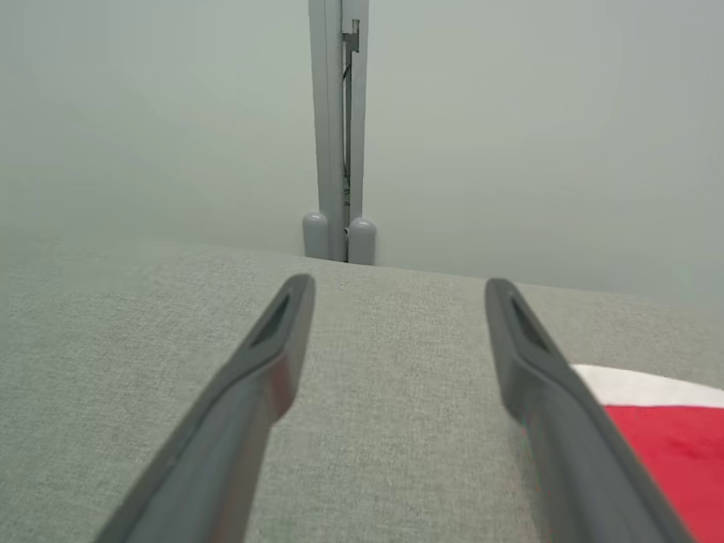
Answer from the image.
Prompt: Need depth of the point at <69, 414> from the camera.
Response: The depth is 23.7 centimeters.

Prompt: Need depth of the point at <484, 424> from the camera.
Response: The depth is 23.7 centimeters.

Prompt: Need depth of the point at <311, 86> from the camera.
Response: The depth is 53.8 centimeters.

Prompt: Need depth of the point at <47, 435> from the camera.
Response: The depth is 22.7 centimeters.

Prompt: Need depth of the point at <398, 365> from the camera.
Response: The depth is 27.0 centimeters.

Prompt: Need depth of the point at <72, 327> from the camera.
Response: The depth is 28.9 centimeters.

